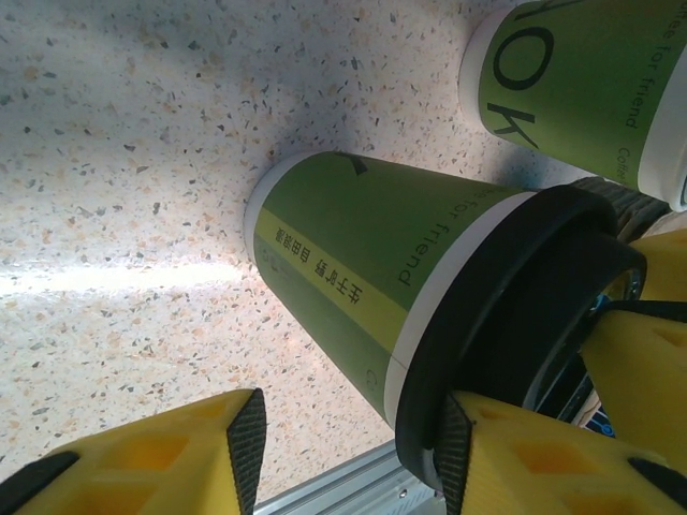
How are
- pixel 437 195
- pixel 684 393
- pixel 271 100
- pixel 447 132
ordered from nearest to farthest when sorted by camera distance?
pixel 684 393 < pixel 437 195 < pixel 271 100 < pixel 447 132

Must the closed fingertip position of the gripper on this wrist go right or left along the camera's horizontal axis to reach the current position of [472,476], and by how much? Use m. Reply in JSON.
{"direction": "right", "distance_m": 0.020}

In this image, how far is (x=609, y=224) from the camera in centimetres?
10.3

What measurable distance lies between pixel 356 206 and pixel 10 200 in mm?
97

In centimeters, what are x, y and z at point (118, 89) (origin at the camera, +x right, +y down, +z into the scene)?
(-6.6, -4.9, 12.1)

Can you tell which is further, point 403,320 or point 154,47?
point 154,47

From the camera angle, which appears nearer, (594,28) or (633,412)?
(633,412)

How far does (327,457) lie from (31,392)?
0.658 feet

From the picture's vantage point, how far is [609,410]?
9.5 centimetres

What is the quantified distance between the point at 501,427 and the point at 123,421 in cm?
15.7

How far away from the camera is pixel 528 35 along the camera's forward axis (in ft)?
0.606

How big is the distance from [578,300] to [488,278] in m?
0.018

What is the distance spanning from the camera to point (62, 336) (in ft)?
0.457

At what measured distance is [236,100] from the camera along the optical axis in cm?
14.5

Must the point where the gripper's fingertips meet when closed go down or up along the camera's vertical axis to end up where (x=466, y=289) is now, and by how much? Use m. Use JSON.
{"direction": "up", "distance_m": 0.028}

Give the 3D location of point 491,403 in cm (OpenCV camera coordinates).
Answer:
(2.8, 2.8, 8.0)

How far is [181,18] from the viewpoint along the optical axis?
4.88 inches

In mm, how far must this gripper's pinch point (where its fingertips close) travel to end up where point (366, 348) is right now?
15

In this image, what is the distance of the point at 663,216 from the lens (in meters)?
0.222

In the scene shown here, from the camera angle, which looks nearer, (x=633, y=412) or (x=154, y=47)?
(x=633, y=412)

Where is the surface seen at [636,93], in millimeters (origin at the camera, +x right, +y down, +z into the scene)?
(108, -60, 152)

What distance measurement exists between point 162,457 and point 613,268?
0.094 meters

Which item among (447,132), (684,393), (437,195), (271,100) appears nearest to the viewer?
(684,393)

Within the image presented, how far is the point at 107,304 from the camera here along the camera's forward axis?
0.476 ft

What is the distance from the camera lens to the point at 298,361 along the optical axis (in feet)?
0.742

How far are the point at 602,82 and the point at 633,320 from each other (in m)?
0.112

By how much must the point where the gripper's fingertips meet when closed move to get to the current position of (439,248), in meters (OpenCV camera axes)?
(0.021, -0.036, 0.002)
